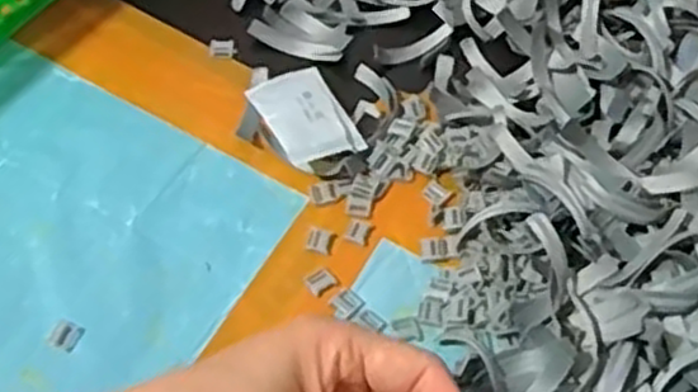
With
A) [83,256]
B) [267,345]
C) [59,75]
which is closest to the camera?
[267,345]

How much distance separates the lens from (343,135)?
44.3cm

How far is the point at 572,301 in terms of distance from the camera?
39.8 cm

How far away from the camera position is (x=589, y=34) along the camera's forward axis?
0.494 metres

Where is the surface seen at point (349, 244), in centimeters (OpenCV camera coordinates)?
(0.1, 2.4, 42.9)

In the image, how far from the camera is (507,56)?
1.649 feet

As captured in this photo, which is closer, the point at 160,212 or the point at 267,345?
the point at 267,345

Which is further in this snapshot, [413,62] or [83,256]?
[413,62]

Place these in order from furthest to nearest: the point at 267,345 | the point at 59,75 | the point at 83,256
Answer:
the point at 59,75
the point at 83,256
the point at 267,345

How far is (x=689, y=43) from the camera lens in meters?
0.492

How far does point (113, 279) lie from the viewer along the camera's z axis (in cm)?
41.5

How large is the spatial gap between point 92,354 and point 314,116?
0.158 metres

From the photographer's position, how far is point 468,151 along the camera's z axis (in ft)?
1.482

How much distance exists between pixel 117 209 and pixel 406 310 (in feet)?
0.497

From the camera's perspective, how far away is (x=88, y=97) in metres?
0.477

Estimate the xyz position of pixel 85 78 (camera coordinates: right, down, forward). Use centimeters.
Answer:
(-14.4, -6.4, 48.8)

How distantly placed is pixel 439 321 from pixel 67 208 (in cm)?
19.0

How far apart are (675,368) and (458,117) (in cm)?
16.8

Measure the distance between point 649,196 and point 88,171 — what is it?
278 mm

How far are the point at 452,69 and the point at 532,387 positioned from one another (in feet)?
0.621

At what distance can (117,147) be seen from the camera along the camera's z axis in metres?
0.461

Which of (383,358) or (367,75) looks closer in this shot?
(383,358)

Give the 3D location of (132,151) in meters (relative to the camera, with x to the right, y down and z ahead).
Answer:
(-0.112, -0.023, 0.460)
